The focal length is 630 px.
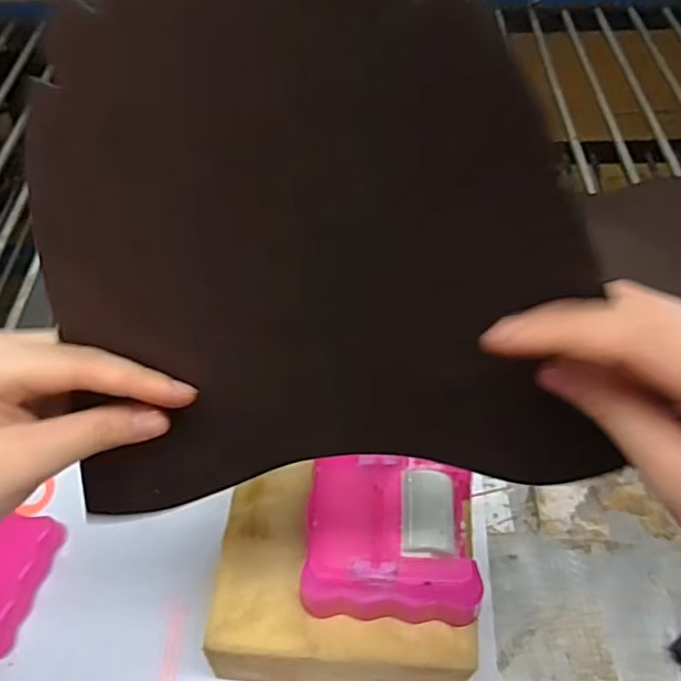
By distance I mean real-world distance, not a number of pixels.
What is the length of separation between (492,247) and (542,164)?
2.7 centimetres

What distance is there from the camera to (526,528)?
0.52 meters

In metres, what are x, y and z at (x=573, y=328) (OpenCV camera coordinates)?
(0.069, -0.003, 0.187)

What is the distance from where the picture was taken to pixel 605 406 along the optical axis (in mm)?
209

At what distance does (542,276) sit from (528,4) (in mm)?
1053

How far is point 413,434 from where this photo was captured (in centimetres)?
24.6

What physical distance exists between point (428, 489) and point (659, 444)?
0.21m

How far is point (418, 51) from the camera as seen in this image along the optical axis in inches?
5.97

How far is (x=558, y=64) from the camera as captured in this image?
3.134 feet

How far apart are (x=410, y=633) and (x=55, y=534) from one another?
30.7 cm

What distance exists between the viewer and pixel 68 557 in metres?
0.51

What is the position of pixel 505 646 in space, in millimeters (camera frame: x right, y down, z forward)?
(122, 228, 468)

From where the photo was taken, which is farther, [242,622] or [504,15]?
[504,15]

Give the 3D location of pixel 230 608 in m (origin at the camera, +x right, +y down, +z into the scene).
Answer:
(-0.070, 0.171, 0.398)

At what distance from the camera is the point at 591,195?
30.85 inches

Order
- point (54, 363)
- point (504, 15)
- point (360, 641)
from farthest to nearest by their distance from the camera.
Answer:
point (504, 15) → point (360, 641) → point (54, 363)

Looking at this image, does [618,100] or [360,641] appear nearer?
[360,641]

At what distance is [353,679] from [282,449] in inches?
9.25

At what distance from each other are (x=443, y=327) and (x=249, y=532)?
276mm

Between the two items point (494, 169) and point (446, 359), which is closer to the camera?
point (494, 169)

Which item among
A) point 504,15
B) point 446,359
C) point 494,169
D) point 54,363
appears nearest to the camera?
point 494,169

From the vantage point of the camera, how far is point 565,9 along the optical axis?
1.05m

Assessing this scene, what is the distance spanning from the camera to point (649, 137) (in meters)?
0.84
